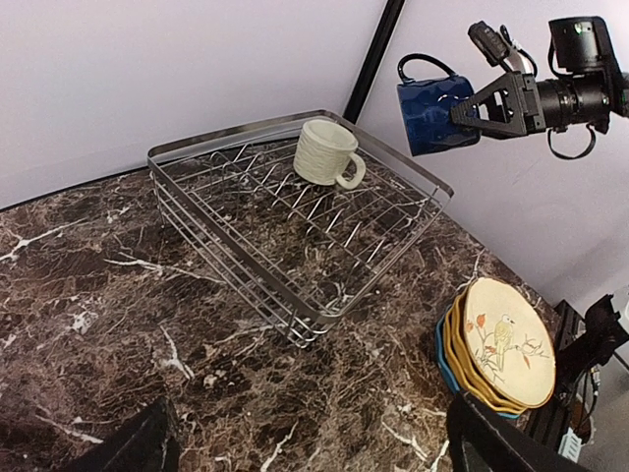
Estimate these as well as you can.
(1) Which is at a greater distance from the camera, the surface at (271, 379) or the cream mug at pixel (324, 152)?
Solution: The cream mug at pixel (324, 152)
(2) In this picture, how far from the camera is the surface at (48, 113)?
Solution: 36.9 centimetres
(3) Which would the camera see as farther away: the surface at (70, 458) or the surface at (51, 219)?
Solution: The surface at (51, 219)
